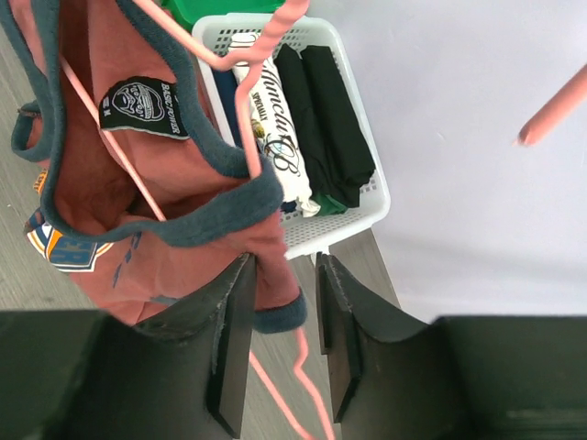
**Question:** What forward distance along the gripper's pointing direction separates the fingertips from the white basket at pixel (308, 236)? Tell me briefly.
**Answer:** About 0.250 m.

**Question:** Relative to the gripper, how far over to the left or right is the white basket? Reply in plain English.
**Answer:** 0.022 m to the right to line up with the white basket.

